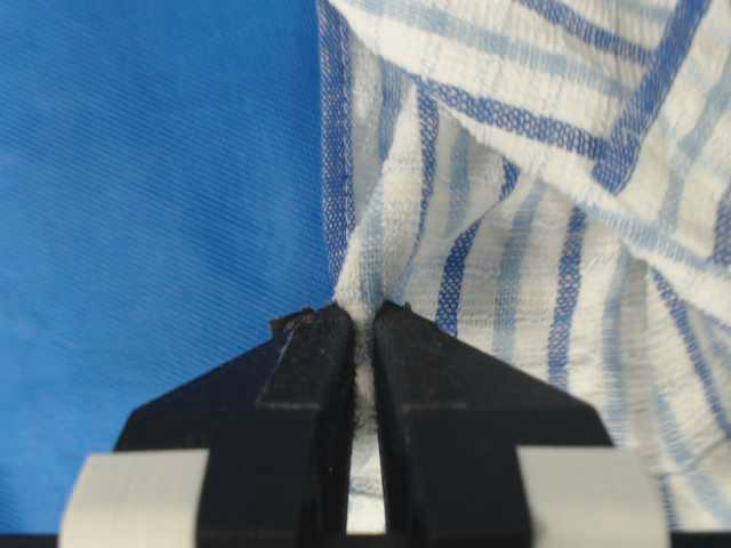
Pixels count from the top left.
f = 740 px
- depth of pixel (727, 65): 0.160 m
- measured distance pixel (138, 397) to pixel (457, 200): 0.099 m
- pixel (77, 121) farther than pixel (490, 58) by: 0.037 m
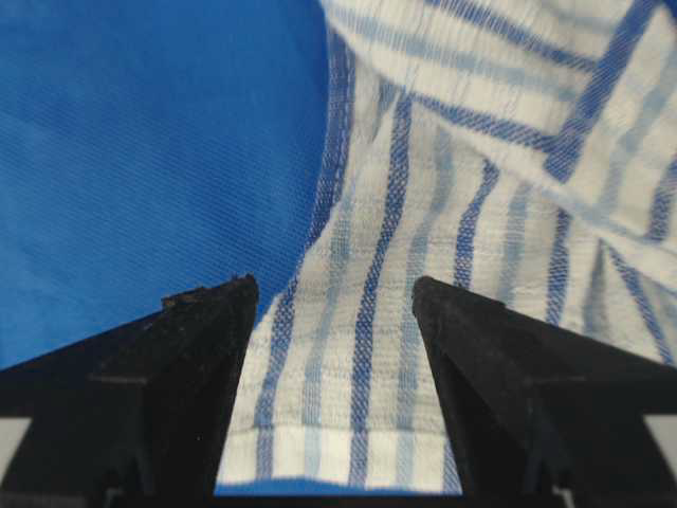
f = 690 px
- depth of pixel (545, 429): 0.082 m
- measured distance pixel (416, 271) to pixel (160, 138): 0.085 m
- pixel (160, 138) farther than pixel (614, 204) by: 0.028 m
